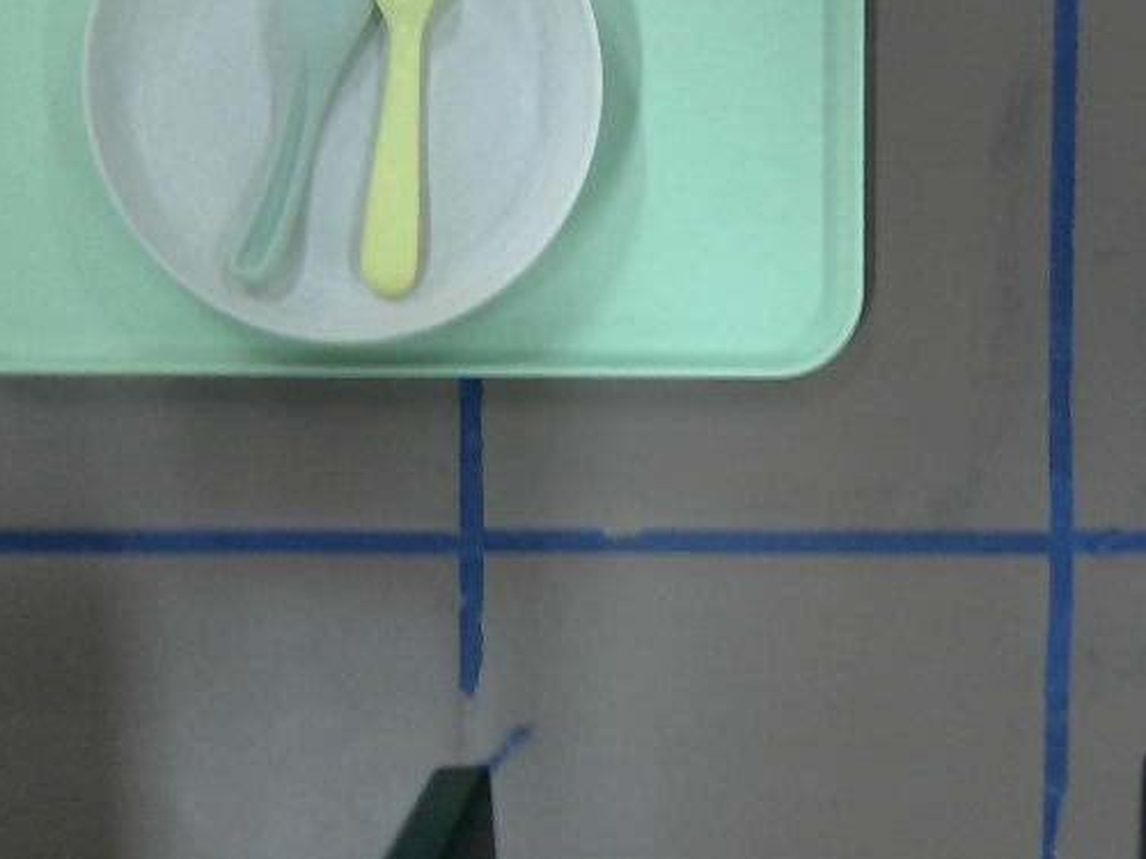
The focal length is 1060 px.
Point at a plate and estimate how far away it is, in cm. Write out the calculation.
Position in the image: (184, 99)
Endpoints: (85, 96), (601, 96)
Span in the image = 601 − 85 = 516 px
Real span ≈ 19.8 cm
Distance from the camera = focal length × real span / span in the image = 1060 × 19.8 / 516 = 40.7 cm
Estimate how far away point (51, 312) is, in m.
0.430
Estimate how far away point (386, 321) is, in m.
0.428
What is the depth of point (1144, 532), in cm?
43.9
